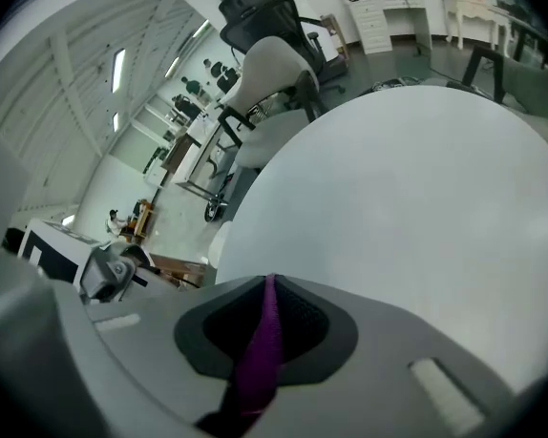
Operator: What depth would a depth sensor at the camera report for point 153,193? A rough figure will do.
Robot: Approximately 4027 mm.
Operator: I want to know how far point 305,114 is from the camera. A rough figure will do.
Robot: Approximately 543 mm.
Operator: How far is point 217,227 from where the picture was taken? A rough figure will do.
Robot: Approximately 1694 mm.
